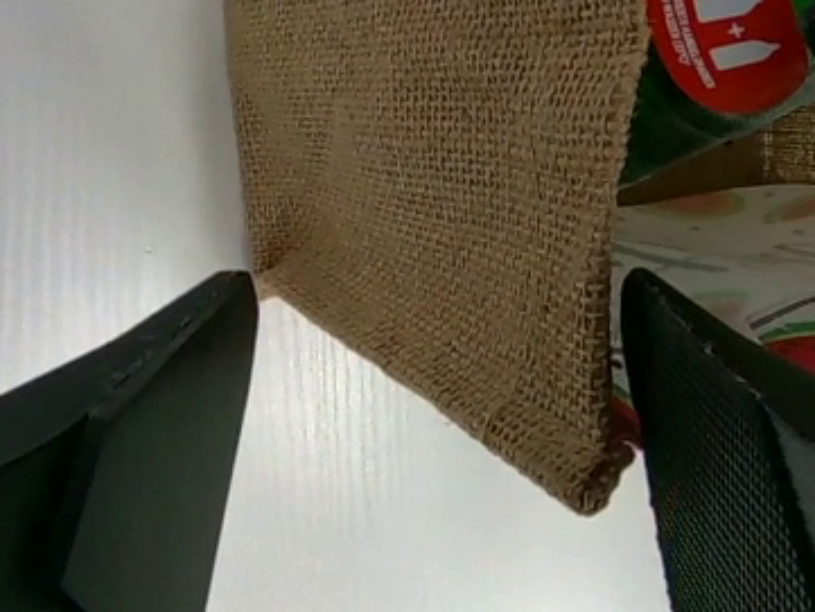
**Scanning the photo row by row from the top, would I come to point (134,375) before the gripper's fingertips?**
no

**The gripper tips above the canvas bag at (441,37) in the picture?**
no

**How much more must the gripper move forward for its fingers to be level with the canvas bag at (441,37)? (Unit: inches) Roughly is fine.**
2

